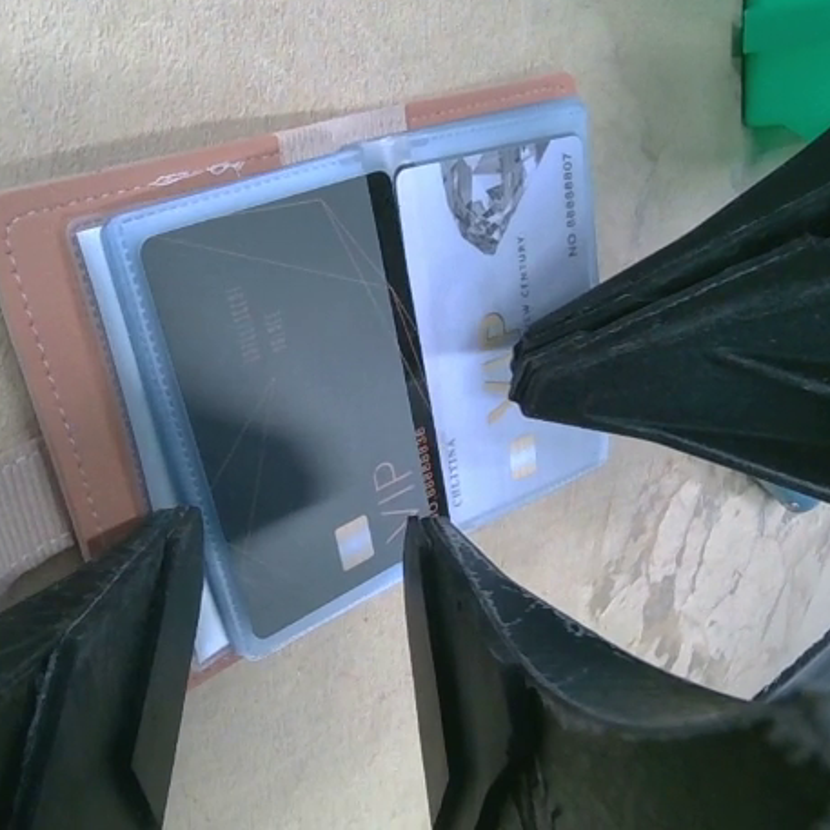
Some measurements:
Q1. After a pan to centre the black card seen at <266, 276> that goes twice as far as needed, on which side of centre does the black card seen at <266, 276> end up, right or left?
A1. right

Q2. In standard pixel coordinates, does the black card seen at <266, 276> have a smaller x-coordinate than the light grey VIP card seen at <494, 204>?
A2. yes

